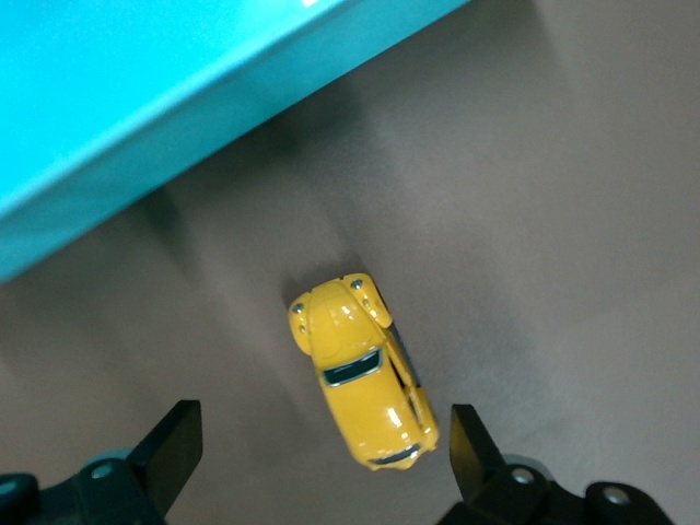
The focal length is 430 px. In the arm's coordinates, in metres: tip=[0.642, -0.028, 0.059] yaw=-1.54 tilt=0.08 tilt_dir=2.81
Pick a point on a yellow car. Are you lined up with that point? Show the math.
Yellow car: pixel (364, 372)
Spot straight below the gripper: (333, 390)
Offset right in the image ≈ 0.014 m
Offset up in the image ≈ 0.010 m
Image right, in the arm's axes = (cos(yaw), sin(yaw)) = (cos(-1.54), sin(-1.54)) = (0.031, -1.000)
Image up, in the arm's axes = (-sin(yaw), cos(yaw)) = (1.000, 0.031)
Move = offset right · image right + offset up · image up = 0.014 · (0.031, -1.000) + 0.010 · (1.000, 0.031) = (0.010, -0.014) m
Target = tip + move = (0.642, -0.028) + (0.010, -0.014) = (0.652, -0.042) m
Length of the move = √(0.010² + (-0.014)²) = 0.017 m
Lined up (within 0.02 m)? 0.017 < 0.02, so yes
